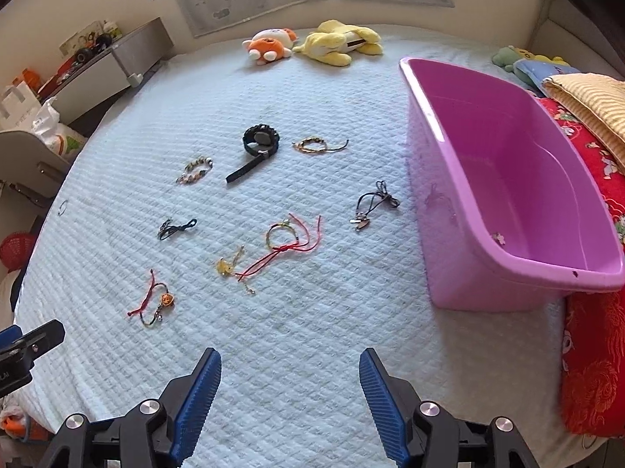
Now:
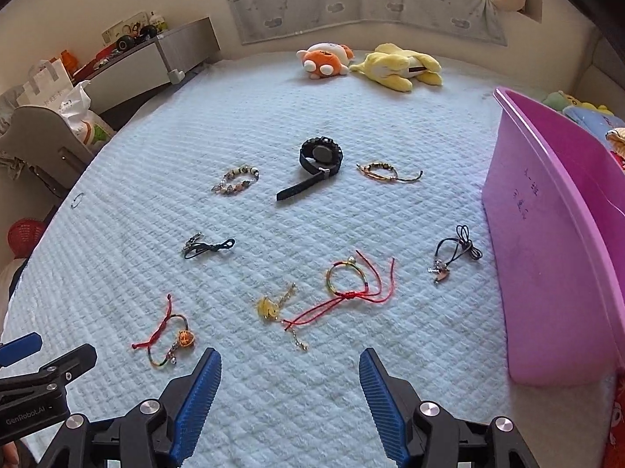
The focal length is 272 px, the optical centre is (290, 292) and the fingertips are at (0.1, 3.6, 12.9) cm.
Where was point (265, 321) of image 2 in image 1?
[223, 276]
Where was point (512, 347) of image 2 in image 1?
[432, 277]
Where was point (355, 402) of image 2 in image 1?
[295, 329]
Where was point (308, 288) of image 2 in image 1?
[254, 247]
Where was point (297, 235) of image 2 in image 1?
[244, 208]
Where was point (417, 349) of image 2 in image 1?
[341, 283]
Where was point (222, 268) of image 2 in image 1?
[189, 243]
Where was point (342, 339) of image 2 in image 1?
[280, 282]
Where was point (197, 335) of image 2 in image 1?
[175, 296]
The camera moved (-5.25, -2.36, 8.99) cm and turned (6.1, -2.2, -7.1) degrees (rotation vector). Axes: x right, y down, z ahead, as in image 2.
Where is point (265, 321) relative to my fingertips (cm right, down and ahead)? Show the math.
Same point in image 1: (223, 276)
Lens distortion: too large to triangulate
Depth by eye ~ 29.5 cm
Right of the camera = (x - centre x) * depth / focal length = (265 - 290) * 29.5 / 272 = -2.7 cm
Down from the camera = (y - centre y) * depth / focal length = (321 - 292) * 29.5 / 272 = 3.1 cm
Offset = (right, down, depth) - fingertips = (-2.7, 3.1, 29.5) - (0.1, 3.6, 12.9) = (-2.8, -0.5, 16.6) cm
Between the fingers? no
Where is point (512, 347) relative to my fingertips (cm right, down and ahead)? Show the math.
Same point in image 1: (432, 277)
Lens distortion: too large to triangulate
Depth by eye ~ 21.7 cm
Right of the camera ~ 24.3 cm
Down from the camera ~ 6.0 cm
Offset = (right, down, depth) - fingertips = (24.3, 6.0, 21.7) - (0.1, 3.6, 12.9) = (24.2, 2.4, 8.8) cm
Between the fingers? no
